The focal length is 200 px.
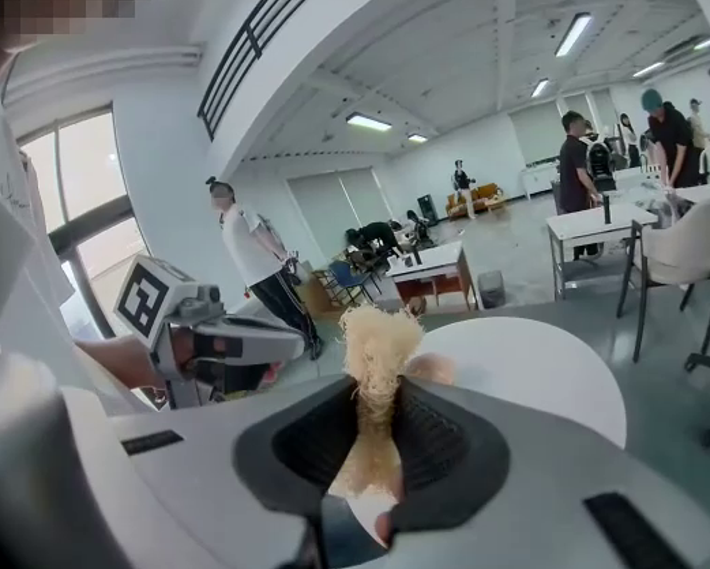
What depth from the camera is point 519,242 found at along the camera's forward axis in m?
2.636

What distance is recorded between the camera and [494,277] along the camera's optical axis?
1.855 metres

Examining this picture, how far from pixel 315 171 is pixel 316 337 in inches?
140.98

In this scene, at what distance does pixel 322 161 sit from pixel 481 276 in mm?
4124

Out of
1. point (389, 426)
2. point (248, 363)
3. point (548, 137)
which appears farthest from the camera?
point (548, 137)

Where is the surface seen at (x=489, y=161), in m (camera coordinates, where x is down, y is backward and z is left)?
(-3.573, -4.604, -3.851)

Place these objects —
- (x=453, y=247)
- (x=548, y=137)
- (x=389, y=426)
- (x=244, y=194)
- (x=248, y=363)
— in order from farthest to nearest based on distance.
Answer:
(x=548, y=137)
(x=244, y=194)
(x=453, y=247)
(x=248, y=363)
(x=389, y=426)

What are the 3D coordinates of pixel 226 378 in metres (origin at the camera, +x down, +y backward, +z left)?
(0.105, -0.205, 0.145)

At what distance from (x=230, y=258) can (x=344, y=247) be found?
2.405m

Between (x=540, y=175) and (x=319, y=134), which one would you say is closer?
(x=319, y=134)

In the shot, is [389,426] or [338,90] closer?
[389,426]

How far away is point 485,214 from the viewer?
4.750 meters

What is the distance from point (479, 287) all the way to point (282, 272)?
78.17 inches

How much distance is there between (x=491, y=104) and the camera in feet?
11.317

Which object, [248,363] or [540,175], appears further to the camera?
[540,175]

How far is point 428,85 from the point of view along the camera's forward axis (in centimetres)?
233.9

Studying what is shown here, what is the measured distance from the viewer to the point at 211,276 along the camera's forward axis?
97.53 inches

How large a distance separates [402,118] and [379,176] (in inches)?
97.62

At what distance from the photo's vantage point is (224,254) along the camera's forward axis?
261.6 centimetres

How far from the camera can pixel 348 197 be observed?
4904 millimetres

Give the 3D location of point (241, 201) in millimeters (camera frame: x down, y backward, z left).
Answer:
(-1236, -2824, 1745)

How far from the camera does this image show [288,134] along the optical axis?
2685 mm

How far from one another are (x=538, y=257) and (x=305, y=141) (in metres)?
4.146
